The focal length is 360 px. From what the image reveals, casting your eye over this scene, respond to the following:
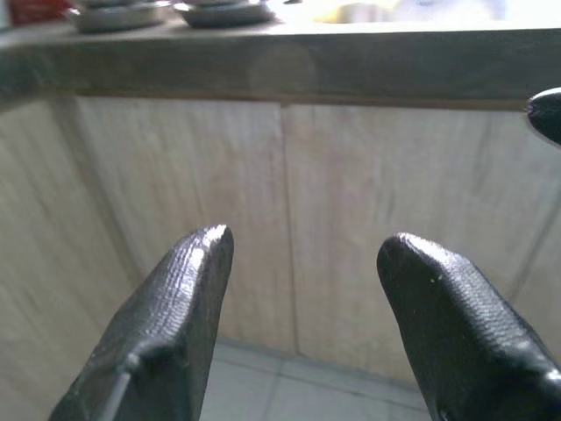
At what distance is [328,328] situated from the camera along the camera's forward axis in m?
0.805

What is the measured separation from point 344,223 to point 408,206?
11.0 cm

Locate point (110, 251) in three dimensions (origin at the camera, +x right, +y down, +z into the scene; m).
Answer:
(-0.390, 0.092, 0.806)

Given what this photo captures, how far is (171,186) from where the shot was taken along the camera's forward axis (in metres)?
0.677

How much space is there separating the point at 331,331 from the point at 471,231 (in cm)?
40.0

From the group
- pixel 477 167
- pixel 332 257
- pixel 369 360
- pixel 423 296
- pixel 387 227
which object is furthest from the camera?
pixel 369 360

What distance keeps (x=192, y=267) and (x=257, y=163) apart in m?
0.523

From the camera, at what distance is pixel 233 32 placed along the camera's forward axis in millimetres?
480

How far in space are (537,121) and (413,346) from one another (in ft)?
0.449

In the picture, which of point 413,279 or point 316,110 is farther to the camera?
point 316,110

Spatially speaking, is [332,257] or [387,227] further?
[332,257]

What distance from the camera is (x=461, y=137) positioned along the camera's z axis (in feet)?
1.529

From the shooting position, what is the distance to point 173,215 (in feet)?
2.379

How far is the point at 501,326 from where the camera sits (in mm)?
60

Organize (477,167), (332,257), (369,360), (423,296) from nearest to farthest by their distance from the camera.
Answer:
(423,296) → (477,167) → (332,257) → (369,360)

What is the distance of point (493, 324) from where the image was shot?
6.1cm

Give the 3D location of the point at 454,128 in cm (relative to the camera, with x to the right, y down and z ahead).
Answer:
(22.8, -10.8, 46.2)

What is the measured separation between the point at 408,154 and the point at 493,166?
0.112 meters

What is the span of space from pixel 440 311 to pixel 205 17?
56.0 cm

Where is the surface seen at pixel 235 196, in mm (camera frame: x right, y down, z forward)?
(-83, -27, 644)

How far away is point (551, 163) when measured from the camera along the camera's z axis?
454 millimetres

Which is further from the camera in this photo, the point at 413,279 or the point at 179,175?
the point at 179,175

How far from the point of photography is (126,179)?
70.3 cm
